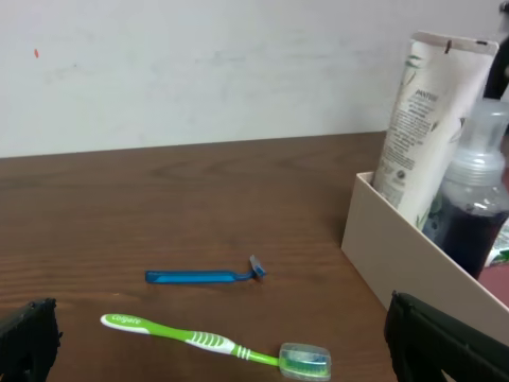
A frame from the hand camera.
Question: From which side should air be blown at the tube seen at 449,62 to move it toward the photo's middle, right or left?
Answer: Right

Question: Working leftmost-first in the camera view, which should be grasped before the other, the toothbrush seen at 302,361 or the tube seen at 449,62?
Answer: The toothbrush

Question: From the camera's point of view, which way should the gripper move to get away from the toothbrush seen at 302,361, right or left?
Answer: Left

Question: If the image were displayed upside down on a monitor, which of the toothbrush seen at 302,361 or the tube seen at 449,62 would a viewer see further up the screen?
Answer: The toothbrush

